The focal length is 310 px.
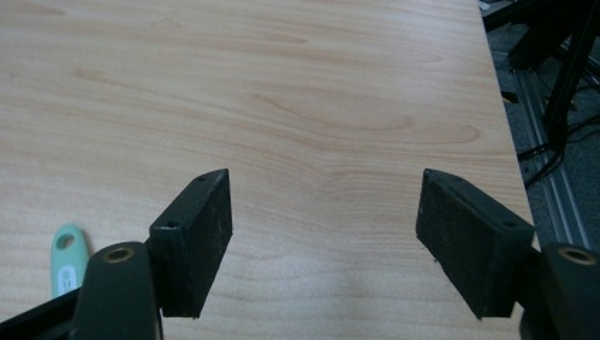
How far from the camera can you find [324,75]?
20.6 cm

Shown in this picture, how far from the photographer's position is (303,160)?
17.4 cm

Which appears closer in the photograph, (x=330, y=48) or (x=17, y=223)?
(x=17, y=223)

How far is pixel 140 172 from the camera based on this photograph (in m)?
0.16

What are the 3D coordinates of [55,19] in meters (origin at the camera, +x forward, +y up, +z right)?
(0.218, 0.107, -0.174)

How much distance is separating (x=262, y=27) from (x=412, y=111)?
124 mm

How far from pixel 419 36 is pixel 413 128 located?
0.292ft

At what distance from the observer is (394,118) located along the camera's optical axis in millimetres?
192

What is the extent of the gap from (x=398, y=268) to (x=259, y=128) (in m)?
0.11

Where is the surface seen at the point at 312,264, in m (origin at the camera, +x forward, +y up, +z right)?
(0.147, -0.045, 0.006)

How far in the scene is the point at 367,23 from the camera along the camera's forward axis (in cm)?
23.5

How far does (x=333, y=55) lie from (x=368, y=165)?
89mm

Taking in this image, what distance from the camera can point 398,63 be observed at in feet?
0.71

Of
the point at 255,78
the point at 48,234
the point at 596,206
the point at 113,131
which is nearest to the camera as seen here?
the point at 48,234

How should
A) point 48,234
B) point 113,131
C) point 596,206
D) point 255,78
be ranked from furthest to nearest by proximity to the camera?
point 596,206, point 255,78, point 113,131, point 48,234

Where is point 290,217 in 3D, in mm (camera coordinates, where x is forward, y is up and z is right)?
(157, -24, -4)

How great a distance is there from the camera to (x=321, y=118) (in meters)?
0.19

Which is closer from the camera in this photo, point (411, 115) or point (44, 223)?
point (44, 223)

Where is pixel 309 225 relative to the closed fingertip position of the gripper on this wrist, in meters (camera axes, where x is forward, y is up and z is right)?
(0.043, -0.022, -0.004)

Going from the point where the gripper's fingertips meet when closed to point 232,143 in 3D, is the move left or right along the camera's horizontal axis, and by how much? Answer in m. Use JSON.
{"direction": "left", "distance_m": 0.047}

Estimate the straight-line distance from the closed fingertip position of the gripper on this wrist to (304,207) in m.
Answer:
0.05

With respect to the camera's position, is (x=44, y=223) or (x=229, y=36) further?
(x=229, y=36)

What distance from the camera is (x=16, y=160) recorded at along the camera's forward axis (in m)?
0.16

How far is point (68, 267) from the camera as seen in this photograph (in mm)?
134

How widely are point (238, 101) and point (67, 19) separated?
147 mm

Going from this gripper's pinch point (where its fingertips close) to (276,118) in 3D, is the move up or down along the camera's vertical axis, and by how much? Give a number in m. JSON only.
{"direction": "up", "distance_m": 0.038}

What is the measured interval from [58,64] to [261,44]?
132 millimetres
